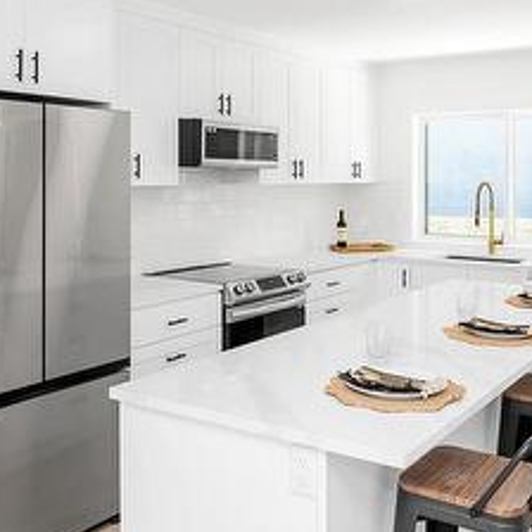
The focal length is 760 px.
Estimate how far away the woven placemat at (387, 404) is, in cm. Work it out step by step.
Endpoints: (325, 391), (464, 397)
Physical span: about 36.4 cm
Span in pixels = sqrt((464 - 325)^2 + (397 - 391)^2) = 139 px
Depth = focal length * physical span / span in pixels = 760 * 36.4 / 139 = 199.0 cm
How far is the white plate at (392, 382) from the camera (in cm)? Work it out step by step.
Endpoints: (338, 372), (442, 393)
Physical span: about 28.4 cm
Span in pixels = sqrt((442 - 338)^2 + (393 - 372)^2) = 106 px
Depth = focal length * physical span / span in pixels = 760 * 28.4 / 106 = 203.6 cm
